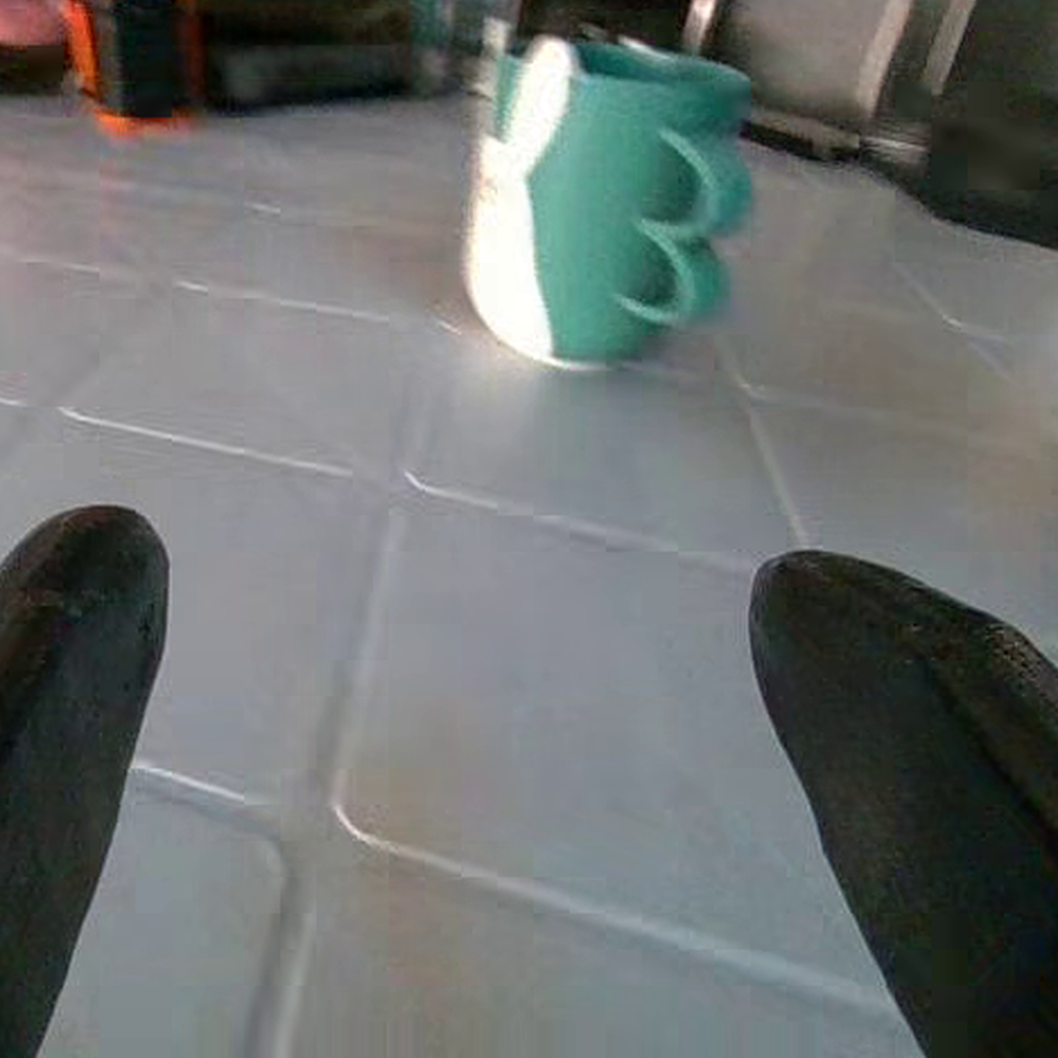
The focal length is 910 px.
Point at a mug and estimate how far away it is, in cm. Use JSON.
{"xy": [611, 175], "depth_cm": 26.8}
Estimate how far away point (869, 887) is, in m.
0.078
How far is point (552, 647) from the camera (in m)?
0.201
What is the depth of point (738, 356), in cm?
33.6
